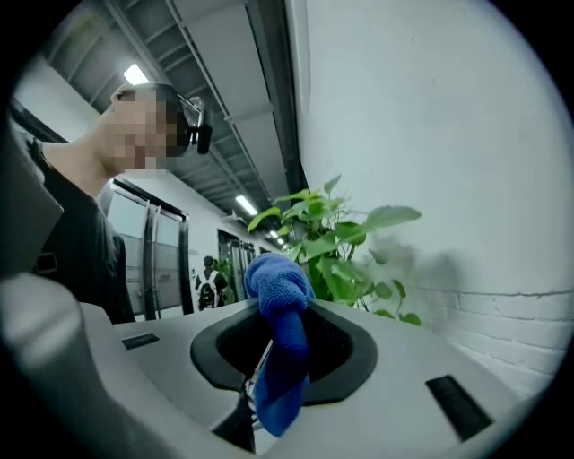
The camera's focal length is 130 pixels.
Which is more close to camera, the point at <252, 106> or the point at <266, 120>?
point at <252, 106>

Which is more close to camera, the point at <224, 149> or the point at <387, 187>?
point at <387, 187>

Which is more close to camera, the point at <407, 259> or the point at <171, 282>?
point at <407, 259>

